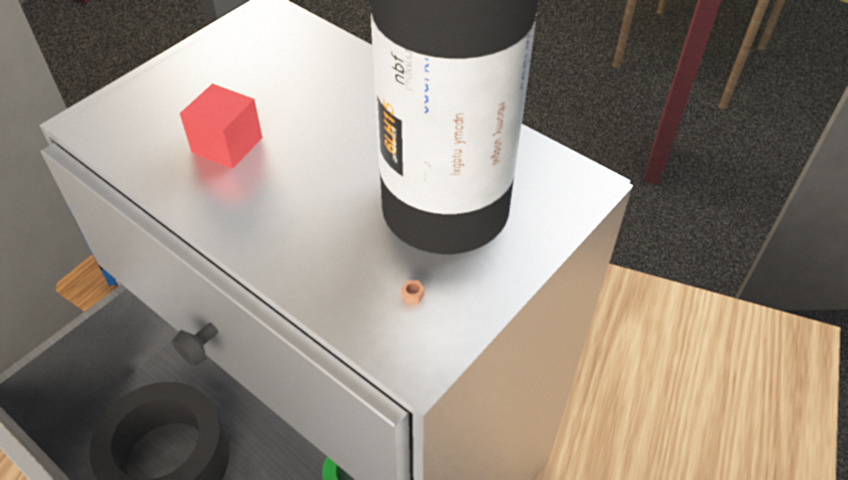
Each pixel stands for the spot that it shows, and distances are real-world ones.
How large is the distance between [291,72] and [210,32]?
0.299 ft

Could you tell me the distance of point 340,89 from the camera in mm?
613

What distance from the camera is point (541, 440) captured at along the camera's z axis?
785 millimetres

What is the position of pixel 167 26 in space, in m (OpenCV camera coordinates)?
(-0.927, -0.772, 2.825)

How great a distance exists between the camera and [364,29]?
9.249 ft

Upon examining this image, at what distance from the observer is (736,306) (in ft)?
3.410

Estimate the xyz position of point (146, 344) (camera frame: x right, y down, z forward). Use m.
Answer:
(-0.277, 0.104, 0.781)

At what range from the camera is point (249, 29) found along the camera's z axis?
663mm

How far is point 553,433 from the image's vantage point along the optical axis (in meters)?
0.822

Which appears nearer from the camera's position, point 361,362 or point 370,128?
point 361,362

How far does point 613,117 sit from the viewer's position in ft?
8.271

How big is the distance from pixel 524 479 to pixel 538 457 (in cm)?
2.8

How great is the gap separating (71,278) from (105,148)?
56.3cm

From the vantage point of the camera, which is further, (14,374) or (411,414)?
(14,374)

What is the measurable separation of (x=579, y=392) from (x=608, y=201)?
474 millimetres

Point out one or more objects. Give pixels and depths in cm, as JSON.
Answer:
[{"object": "cube", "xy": [221, 125], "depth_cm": 53.1}]

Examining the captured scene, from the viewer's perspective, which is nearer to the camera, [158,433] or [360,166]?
[360,166]

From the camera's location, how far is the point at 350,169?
1.827 feet
